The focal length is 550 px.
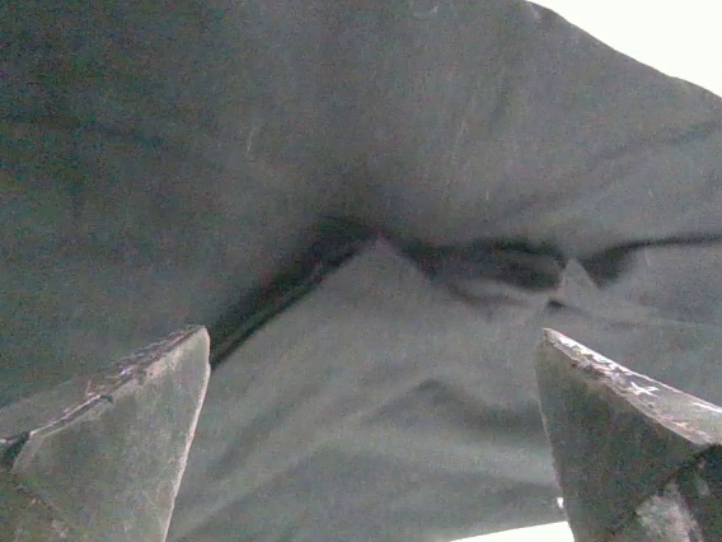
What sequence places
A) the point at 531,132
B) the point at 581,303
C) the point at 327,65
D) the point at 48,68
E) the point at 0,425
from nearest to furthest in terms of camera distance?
the point at 0,425 → the point at 48,68 → the point at 327,65 → the point at 531,132 → the point at 581,303

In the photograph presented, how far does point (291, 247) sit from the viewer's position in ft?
0.602

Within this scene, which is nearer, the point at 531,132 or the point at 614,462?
the point at 614,462

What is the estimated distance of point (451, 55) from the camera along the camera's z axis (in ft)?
0.581

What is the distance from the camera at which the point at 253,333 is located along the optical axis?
191 mm

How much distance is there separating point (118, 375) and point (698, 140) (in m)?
0.245

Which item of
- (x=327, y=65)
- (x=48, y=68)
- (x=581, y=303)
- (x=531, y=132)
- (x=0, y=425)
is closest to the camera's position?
(x=0, y=425)

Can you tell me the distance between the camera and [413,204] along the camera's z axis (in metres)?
0.194

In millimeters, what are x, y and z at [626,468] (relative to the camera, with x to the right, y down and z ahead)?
(45, 34, 92)

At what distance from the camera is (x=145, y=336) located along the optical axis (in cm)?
17.8

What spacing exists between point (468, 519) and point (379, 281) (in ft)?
0.525

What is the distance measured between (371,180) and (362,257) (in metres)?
0.028

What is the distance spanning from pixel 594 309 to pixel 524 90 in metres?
0.114

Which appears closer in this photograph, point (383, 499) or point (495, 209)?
point (495, 209)

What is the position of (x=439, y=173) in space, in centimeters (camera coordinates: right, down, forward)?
(2.8, -3.4, 19.3)

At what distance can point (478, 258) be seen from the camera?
8.46 inches

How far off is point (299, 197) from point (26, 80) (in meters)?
0.079

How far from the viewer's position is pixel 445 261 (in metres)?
0.210

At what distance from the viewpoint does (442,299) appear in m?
0.217

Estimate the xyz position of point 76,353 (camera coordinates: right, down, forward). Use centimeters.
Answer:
(-8.9, 2.6, 17.1)

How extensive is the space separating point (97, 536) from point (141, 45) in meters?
0.118

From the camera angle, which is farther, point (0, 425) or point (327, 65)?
point (327, 65)

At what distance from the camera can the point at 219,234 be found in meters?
0.173
